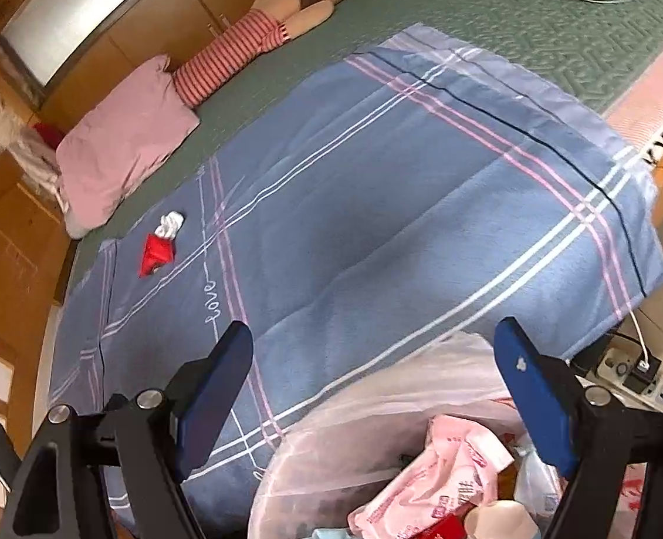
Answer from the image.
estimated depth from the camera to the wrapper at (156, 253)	54 cm
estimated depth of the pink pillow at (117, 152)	89 cm
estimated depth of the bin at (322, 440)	23 cm
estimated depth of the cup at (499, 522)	20 cm
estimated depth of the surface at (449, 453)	24 cm
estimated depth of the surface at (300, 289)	37 cm
